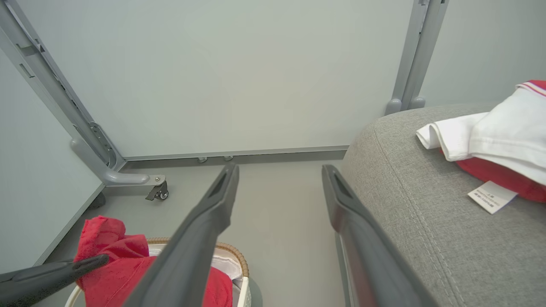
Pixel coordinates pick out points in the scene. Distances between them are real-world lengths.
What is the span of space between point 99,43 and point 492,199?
2.667 feet

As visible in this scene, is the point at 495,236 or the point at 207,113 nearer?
the point at 495,236

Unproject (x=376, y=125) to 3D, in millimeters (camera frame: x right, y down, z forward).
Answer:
(173, -46, 348)

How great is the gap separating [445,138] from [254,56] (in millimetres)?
459

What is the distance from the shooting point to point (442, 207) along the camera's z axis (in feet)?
0.663

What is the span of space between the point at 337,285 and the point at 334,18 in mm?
601

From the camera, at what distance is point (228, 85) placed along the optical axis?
0.588 m

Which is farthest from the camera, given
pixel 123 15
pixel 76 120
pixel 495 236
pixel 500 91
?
pixel 76 120

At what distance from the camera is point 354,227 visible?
7.3 centimetres

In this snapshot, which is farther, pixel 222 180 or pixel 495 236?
pixel 495 236

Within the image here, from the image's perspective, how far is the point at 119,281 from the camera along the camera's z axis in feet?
0.699

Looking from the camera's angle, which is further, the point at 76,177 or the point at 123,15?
the point at 76,177

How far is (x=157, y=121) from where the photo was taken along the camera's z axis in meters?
0.675

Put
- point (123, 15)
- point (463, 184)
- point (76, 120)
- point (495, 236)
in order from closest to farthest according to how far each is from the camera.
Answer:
1. point (495, 236)
2. point (463, 184)
3. point (123, 15)
4. point (76, 120)

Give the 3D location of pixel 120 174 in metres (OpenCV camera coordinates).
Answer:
(-0.502, 0.069, 0.674)

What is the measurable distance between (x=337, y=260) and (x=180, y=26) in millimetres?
676

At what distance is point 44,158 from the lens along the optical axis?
507 millimetres

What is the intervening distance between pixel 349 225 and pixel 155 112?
2.368 feet

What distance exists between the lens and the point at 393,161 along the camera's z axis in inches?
10.62

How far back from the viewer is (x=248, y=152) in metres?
0.741

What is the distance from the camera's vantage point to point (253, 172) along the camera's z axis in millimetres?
756

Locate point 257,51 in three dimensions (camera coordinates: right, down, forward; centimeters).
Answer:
(-3.9, -26.0, 52.7)

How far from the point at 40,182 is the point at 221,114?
492mm
